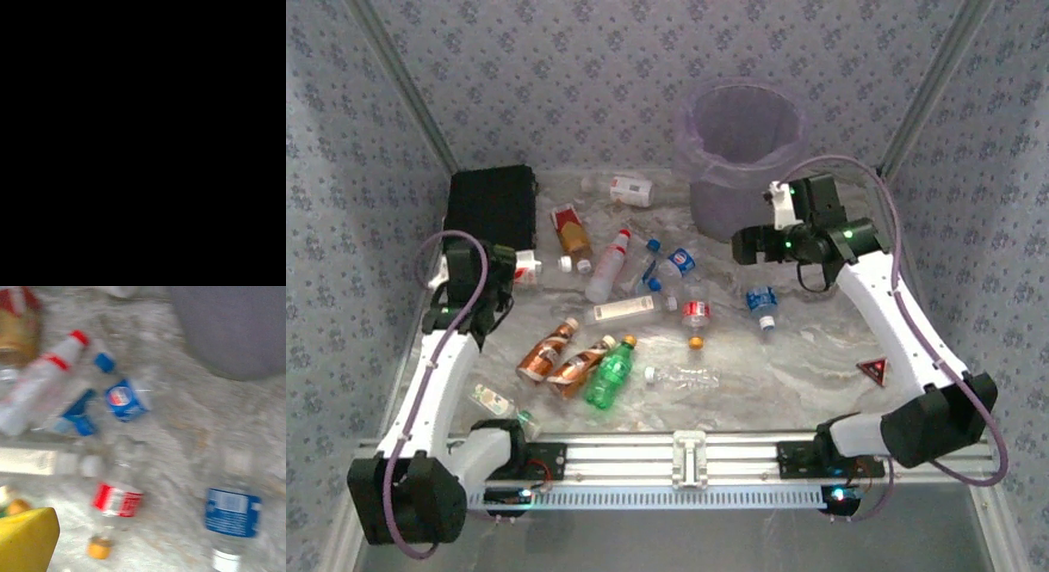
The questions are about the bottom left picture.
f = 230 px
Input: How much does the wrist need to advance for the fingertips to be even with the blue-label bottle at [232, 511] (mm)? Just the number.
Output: 119
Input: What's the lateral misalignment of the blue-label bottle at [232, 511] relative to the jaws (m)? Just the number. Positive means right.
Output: 0.067
